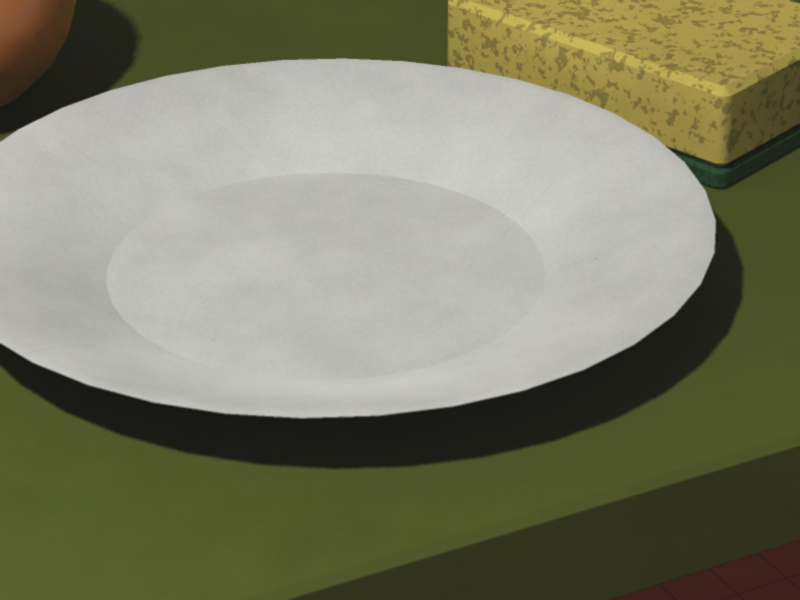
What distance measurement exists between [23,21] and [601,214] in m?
0.166

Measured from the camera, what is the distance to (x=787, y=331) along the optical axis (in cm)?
68.5

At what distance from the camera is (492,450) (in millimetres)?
637

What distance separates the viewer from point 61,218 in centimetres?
71.6

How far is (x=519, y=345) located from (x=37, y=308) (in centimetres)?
11.4

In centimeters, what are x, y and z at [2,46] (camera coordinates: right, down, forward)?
(-10.6, -6.8, 75.5)

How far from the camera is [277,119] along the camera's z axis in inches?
30.07

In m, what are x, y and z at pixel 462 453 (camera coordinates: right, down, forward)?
(0.014, 0.034, 0.636)

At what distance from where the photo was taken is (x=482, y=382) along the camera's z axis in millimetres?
633

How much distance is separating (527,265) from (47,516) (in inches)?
6.02

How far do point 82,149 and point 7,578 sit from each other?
178 millimetres

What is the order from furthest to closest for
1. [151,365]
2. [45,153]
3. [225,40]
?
[225,40]
[45,153]
[151,365]

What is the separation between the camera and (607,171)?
730mm

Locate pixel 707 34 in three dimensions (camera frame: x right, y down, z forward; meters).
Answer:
(0.084, -0.072, 0.769)

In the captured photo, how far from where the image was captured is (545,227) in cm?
72.1

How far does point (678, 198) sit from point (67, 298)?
0.154m

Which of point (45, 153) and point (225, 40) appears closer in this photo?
point (45, 153)

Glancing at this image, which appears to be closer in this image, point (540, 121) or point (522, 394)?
point (522, 394)

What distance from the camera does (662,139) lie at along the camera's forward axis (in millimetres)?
757

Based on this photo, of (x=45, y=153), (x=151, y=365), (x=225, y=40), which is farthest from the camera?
(x=225, y=40)

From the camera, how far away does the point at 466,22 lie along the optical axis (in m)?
0.791

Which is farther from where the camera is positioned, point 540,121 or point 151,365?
point 540,121

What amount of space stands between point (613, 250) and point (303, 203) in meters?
0.088
